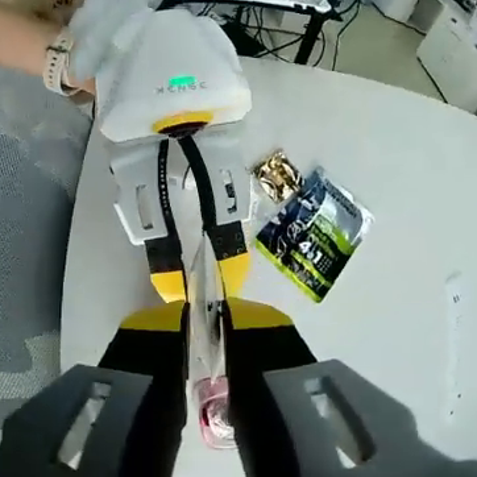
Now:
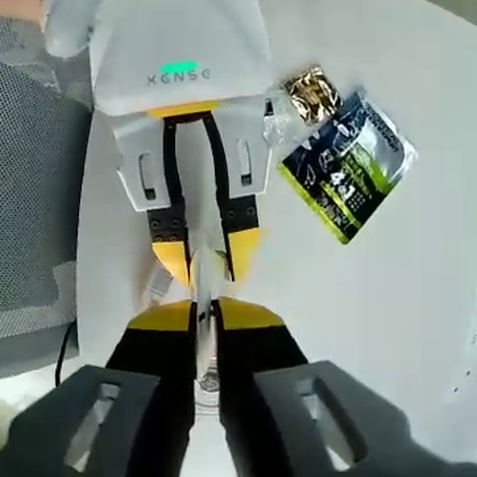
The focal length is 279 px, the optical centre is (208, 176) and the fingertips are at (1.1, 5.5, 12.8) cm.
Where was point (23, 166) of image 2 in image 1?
[8, 240]
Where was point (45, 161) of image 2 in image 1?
[29, 240]
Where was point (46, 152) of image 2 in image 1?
[30, 231]
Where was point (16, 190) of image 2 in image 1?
[1, 260]
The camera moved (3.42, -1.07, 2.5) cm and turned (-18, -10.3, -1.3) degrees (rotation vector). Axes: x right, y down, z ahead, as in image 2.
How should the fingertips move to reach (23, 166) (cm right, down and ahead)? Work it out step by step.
Match in image 1: (8, 240)
Lens distortion: too large to triangulate
Estimated depth ≈ 25.7 cm
Right of the camera ≈ -20.4 cm
Down from the camera ≈ -1.1 cm
Offset = (right, down, depth) - fingertips = (-20.4, -1.1, 25.7) - (1.1, 5.5, 12.8) = (-21.5, -6.6, 12.9) cm
Would the fingertips close on that exact spot? no
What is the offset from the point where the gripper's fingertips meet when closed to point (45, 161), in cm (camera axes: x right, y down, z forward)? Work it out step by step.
Match in image 1: (29, 240)
Lens distortion: too large to triangulate
Estimated depth ≈ 28.3 cm
Right of the camera ≈ -18.9 cm
Down from the camera ≈ -1.7 cm
Offset = (right, down, depth) - fingertips = (-18.9, -1.7, 28.3) - (1.1, 5.5, 12.8) = (-20.0, -7.2, 15.5) cm
Would the fingertips close on that exact spot? no
